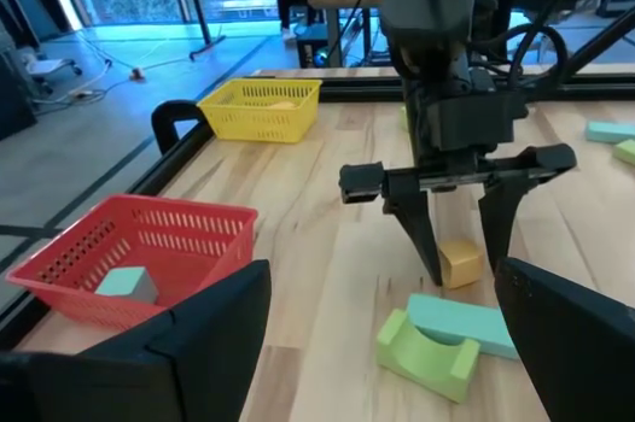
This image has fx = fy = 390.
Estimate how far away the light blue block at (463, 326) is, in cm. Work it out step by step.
Physical span ≈ 2.8 cm
Endpoints: (461, 342), (468, 304)
Span in pixels = √((468 - 461)² + (342 - 304)²) = 39 px
Depth = focal length · physical span / span in pixels = 390 · 2.8 / 39 = 28.0 cm
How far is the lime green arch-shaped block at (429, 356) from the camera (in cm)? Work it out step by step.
Physical span ≈ 6.1 cm
Endpoints: (378, 334), (471, 374)
Span in pixels = √((471 - 378)² + (374 - 334)²) = 101 px
Depth = focal length · physical span / span in pixels = 390 · 6.1 / 101 = 23.6 cm
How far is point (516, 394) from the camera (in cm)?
24.9
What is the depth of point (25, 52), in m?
3.412
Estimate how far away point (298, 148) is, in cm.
53.8
